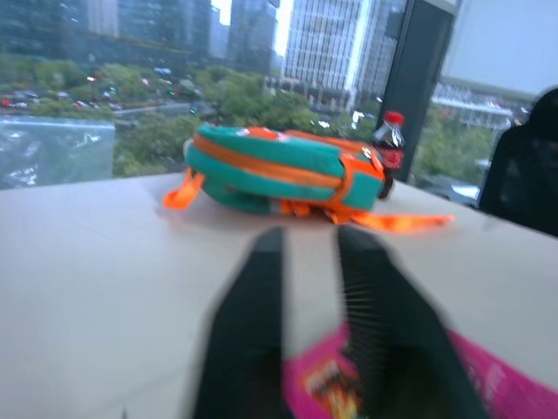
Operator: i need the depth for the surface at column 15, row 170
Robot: It's roughly 67.1 cm from the lens.
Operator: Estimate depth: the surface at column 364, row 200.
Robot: Close to 48.5 cm.
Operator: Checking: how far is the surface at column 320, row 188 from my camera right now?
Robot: Depth: 43.9 cm.
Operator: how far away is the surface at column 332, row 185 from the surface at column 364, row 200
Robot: About 6.9 cm.
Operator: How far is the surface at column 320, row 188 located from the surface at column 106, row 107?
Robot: Approximately 65.8 cm.
